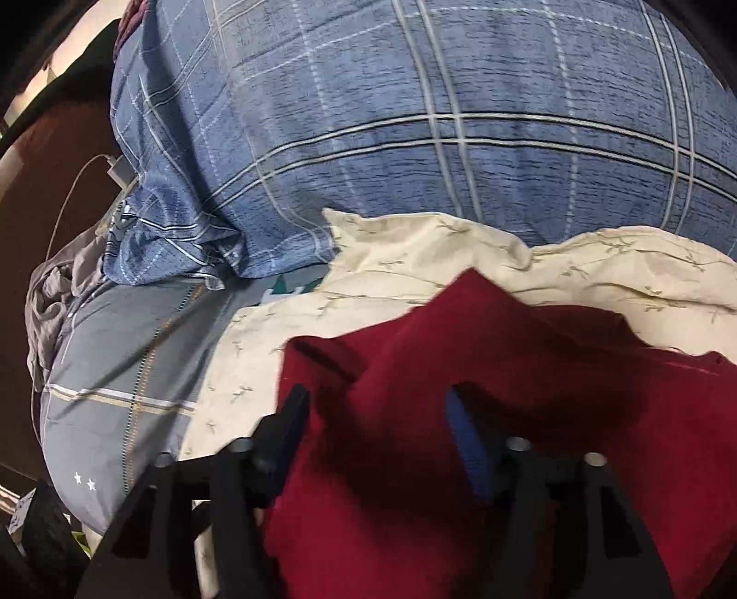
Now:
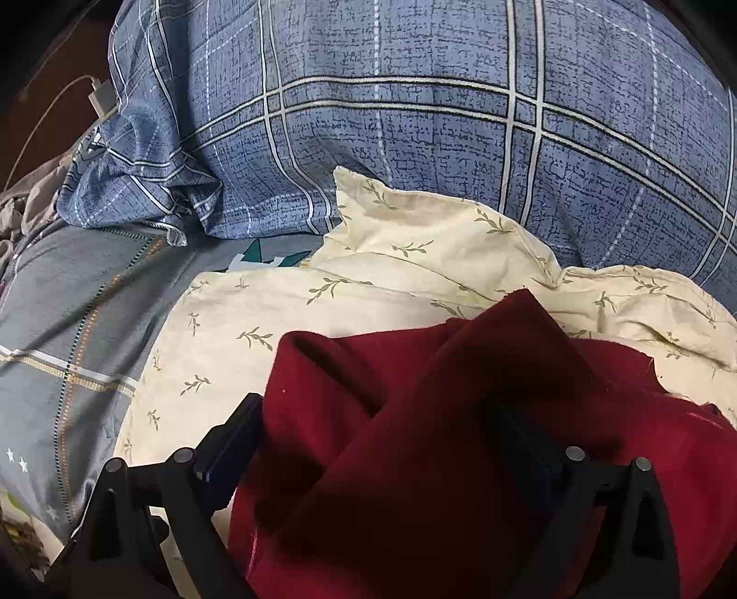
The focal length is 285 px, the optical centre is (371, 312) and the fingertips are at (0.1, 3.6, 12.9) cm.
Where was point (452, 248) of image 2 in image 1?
[423, 255]
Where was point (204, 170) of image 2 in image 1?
[226, 225]
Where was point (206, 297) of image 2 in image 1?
[245, 327]
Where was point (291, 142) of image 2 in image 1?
[285, 196]
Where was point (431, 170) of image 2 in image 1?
[393, 196]
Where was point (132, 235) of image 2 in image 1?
[176, 286]
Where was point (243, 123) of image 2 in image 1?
[246, 186]
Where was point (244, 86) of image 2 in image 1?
[239, 155]
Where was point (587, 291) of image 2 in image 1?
[558, 265]
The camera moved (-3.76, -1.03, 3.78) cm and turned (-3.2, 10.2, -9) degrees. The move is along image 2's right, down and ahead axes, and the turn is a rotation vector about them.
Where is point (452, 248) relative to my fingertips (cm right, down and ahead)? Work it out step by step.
In image 1: (423, 255)
Lens distortion: small
Corrected for the turn = (423, 255) rotated by (3.2, -10.2, 9) degrees = (382, 244)
Shift in x = 382 - 452 = -70 px
Pixels from centre = 382 - 371 = 11 px
Depth = (focal length * move right - pixels from centre * move ahead) / shift = (285 * (-3.76) - 11 * 3.78) / (-70) = (-1071.6 - 41.58) / (-70) = -1113.18 / (-70) = 15.9 cm
Right of the camera ≈ 4.7 cm
Down from the camera ≈ -3.8 cm
Offset = (right, down, depth) - fingertips = (4.7, -3.8, 15.9) - (0.1, 3.6, 12.9) = (4.6, -7.4, 3.0) cm
If I closed now, would that point be between the fingertips? no
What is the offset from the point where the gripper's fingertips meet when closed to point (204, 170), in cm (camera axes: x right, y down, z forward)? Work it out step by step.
In image 1: (226, 225)
Lens distortion: too large to triangulate
Estimated depth ≈ 20.5 cm
Right of the camera ≈ -15.4 cm
Down from the camera ≈ -13.1 cm
Offset = (right, down, depth) - fingertips = (-15.4, -13.1, 20.5) - (0.1, 3.6, 12.9) = (-15.5, -16.7, 7.6) cm
If I closed now, would that point be between the fingertips? no
